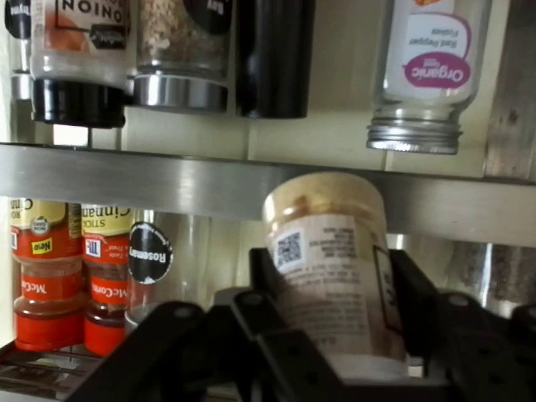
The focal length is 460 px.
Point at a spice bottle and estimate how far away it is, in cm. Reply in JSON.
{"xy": [337, 292], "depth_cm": 14.0}
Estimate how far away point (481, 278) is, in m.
0.23
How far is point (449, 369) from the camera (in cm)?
9.7
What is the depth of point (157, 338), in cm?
10.7
